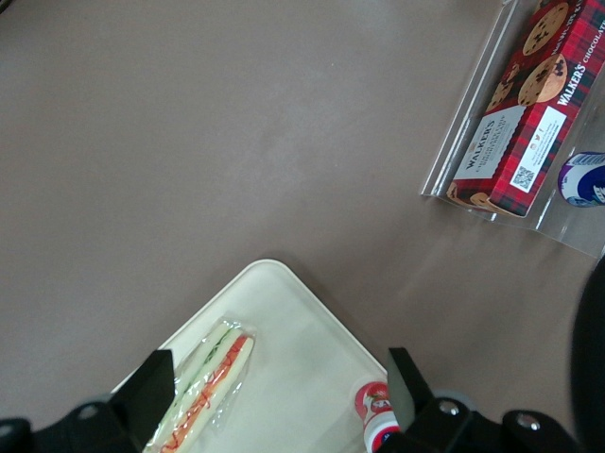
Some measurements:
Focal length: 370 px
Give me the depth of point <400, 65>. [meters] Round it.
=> Roughly 0.40 meters.
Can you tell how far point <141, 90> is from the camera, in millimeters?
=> Roughly 395 millimeters.
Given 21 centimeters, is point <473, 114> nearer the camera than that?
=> No.
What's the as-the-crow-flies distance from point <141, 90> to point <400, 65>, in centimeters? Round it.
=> Roughly 29 centimeters.
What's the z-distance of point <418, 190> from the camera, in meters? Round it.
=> Roughly 0.41 meters.
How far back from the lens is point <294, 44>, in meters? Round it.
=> Roughly 0.39 meters.
